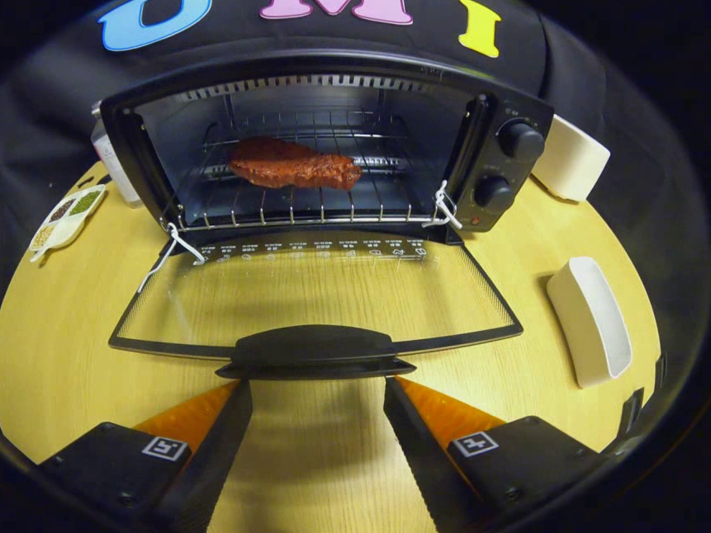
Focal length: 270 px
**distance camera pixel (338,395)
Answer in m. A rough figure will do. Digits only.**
0.18

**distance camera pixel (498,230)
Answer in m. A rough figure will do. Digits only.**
0.30

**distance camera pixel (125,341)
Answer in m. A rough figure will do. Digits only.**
0.16

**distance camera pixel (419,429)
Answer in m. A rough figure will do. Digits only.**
0.09

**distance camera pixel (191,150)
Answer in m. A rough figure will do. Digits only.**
0.21

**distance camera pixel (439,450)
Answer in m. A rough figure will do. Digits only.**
0.07

